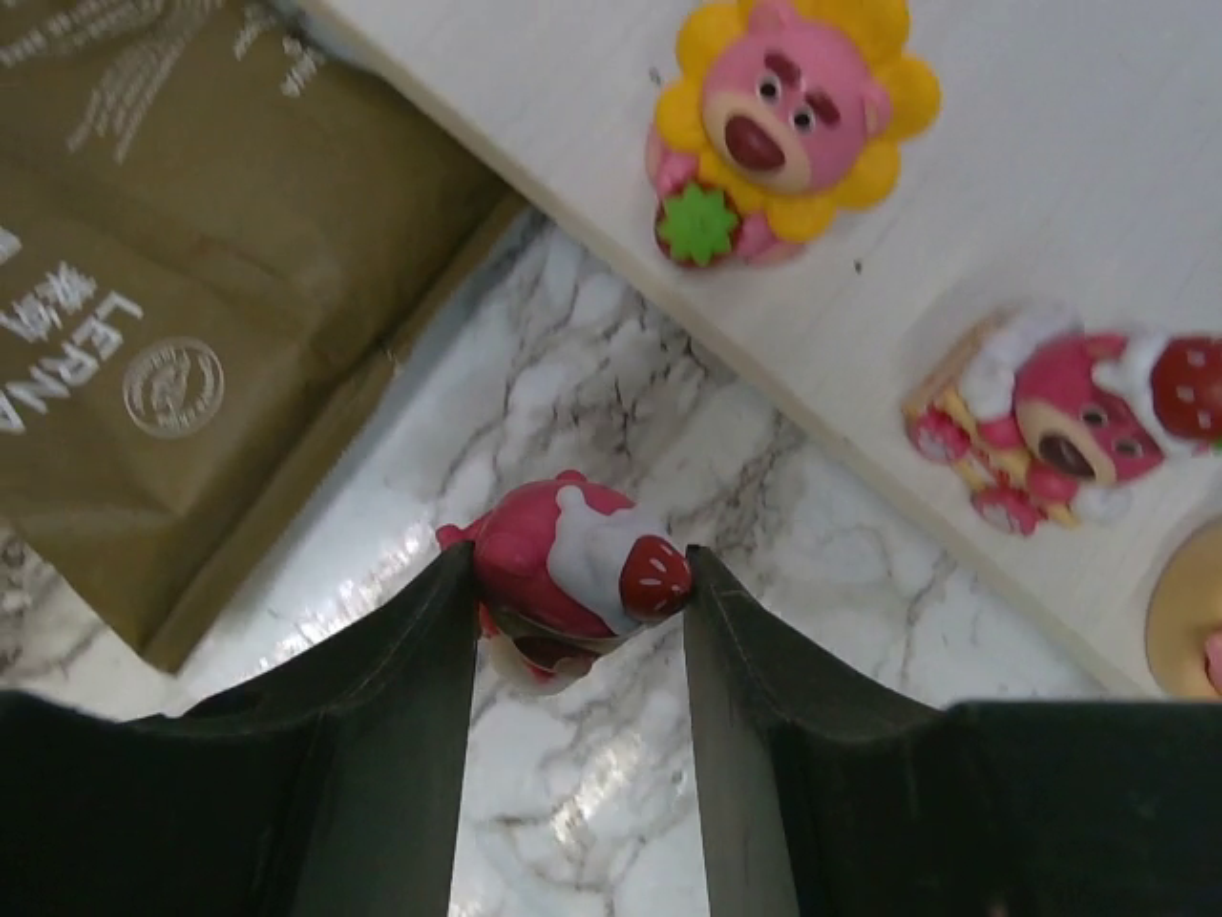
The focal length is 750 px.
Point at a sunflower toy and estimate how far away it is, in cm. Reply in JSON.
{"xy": [791, 106], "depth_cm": 15.1}
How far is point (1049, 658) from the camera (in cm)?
27.7
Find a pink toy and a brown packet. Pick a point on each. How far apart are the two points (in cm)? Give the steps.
Pink toy: pixel (579, 568), depth ≈ 13.2 cm
Brown packet: pixel (239, 228), depth ≈ 20.4 cm
Difference across the image ≈ 12.8 cm
Depth difference = 20.4 - 13.2 = 7.2 cm
Straight-line distance = √(difference across the image² + depth difference²) = √(12.8² + 7.2²) = 14.7 cm
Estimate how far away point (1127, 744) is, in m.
0.032
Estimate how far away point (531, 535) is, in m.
0.134
